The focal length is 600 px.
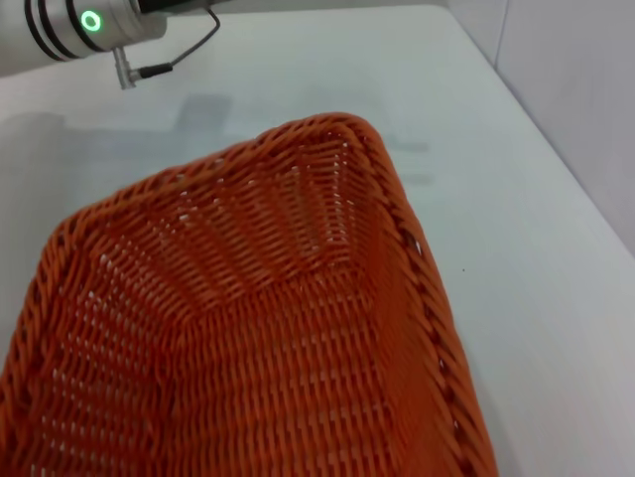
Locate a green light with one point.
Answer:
[89, 23]

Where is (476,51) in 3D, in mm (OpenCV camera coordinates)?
(170, -211, 676)

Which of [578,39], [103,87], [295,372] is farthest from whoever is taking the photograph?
[103,87]

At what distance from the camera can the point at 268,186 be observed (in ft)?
1.189

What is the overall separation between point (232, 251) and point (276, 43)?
1.281 feet

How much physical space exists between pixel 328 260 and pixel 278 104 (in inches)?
9.50

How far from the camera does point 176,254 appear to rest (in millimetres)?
367

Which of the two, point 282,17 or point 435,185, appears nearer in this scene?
point 435,185

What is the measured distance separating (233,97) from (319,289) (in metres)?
0.283

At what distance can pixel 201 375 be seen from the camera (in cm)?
35.5

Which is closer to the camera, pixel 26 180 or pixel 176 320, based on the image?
pixel 176 320

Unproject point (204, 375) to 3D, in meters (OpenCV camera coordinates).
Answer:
(-0.070, 0.080, 0.356)

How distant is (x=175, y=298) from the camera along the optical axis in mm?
378

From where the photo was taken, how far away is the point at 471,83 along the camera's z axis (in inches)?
24.52

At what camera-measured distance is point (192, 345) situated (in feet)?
1.223

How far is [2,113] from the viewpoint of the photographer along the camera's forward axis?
578 mm

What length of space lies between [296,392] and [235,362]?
0.146 feet

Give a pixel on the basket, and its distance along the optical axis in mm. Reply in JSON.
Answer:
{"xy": [259, 328], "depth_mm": 378}

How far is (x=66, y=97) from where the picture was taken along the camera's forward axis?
23.59 inches
